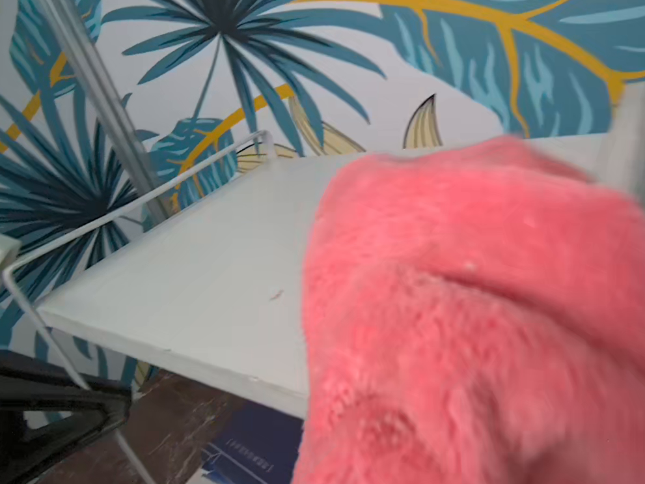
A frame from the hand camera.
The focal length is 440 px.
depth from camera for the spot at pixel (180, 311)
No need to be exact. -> I'd say 21 cm.
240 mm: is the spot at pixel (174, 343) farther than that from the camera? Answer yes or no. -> no
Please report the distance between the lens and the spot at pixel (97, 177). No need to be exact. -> About 81 cm.
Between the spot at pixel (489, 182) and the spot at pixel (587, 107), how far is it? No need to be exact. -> 37 cm
